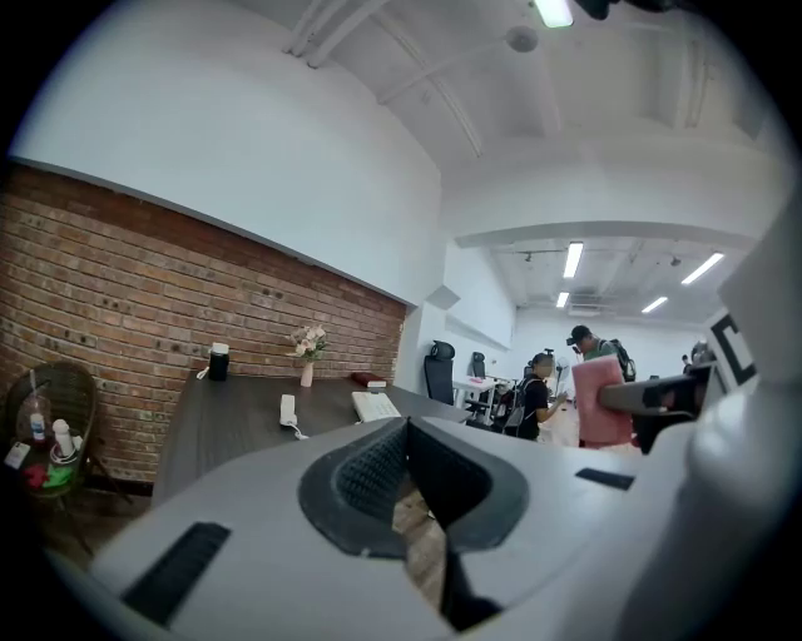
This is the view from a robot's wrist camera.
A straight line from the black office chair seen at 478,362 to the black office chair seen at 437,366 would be 185.7 cm long.
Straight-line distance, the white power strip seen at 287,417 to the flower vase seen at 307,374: 44.7 cm.
